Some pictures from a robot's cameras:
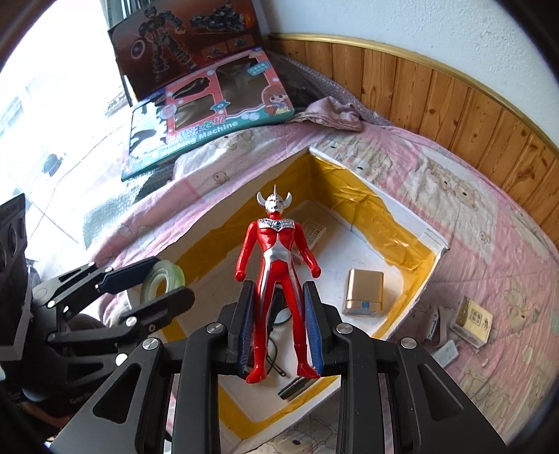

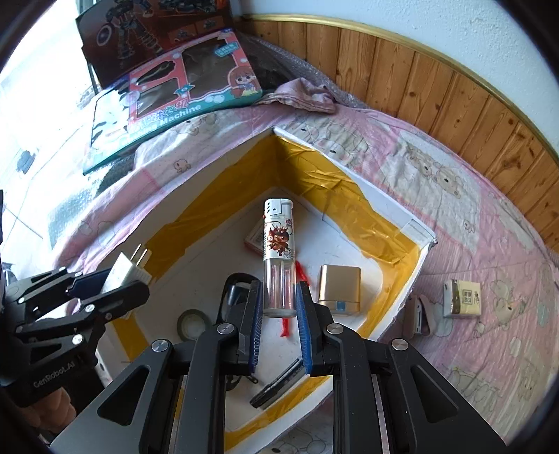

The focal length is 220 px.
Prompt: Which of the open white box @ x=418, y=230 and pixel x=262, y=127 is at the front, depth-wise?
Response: The open white box @ x=418, y=230.

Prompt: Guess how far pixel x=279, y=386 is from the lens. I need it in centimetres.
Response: Around 20.5 cm.

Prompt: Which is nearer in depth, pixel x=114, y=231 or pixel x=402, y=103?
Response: Pixel x=114, y=231.

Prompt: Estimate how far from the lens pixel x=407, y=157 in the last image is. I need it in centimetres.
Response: Around 37.8 cm.

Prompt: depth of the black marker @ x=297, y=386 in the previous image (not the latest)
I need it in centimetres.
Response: Around 22.2 cm.

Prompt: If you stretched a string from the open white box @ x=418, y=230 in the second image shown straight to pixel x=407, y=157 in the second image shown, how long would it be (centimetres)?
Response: Around 28.9 cm.

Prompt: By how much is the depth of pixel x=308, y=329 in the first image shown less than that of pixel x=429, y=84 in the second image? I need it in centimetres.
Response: 20.4 cm.

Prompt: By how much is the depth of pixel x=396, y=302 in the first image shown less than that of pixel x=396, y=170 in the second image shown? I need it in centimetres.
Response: 11.5 cm.

